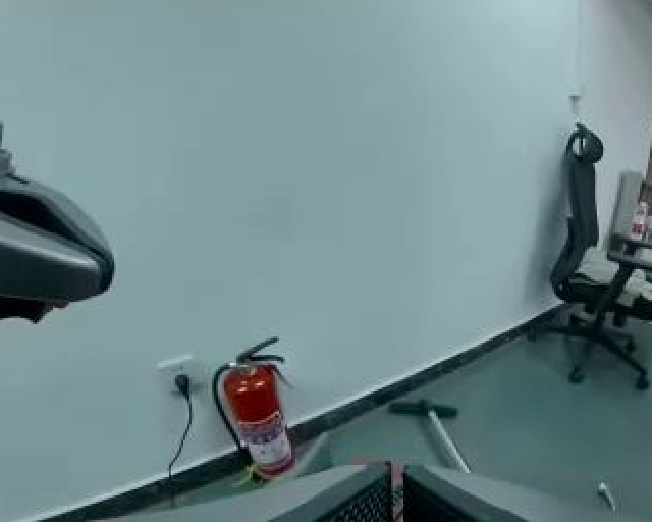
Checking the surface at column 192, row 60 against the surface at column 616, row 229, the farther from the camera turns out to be the surface at column 616, row 229.
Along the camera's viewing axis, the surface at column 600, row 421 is 814 mm out.
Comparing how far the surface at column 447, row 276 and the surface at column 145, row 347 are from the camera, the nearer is the surface at column 145, row 347.
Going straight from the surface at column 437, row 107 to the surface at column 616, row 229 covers 2031 mm.
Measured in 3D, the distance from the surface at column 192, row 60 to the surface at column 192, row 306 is 535 mm.
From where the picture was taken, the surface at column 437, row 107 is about 861 mm away.
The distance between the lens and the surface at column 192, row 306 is 732 mm.
